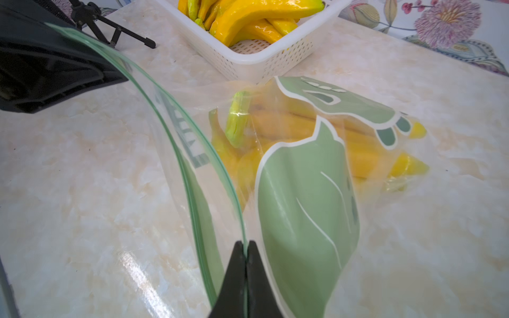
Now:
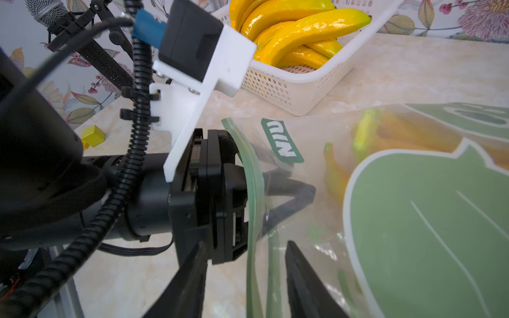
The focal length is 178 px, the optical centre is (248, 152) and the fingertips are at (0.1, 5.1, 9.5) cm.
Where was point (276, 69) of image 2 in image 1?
[219, 44]
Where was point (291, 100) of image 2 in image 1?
[240, 79]
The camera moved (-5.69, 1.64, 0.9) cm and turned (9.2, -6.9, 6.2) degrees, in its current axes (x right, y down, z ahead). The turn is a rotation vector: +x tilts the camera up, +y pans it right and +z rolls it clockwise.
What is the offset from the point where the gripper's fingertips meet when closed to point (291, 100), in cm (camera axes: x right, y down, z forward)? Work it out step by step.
In image 1: (240, 79)
Lens distortion: small
Corrected for the turn = (240, 79) rotated by (-9.2, 6.9, -6.2) degrees = (255, 111)
Parallax in x = 255 − 291 = -36 px
Pixels from centre = 255 − 248 = 7 px
Depth = (focal length × move right − pixels from centre × move ahead) ÷ parallax = (178 × (-5.69) − 7 × 0.9) ÷ (-36) = (-1012.82 − 6.3) ÷ (-36) = -1019.12 ÷ (-36) = 28.3 cm
Right of the camera ≈ 6.9 cm
Down from the camera ≈ -7.6 cm
From the fingertips = (right, down, depth) − fingertips = (6.9, -7.6, 28.3) − (0.1, 5.1, 9.5) = (6.8, -12.7, 18.8) cm
Between the fingers? no
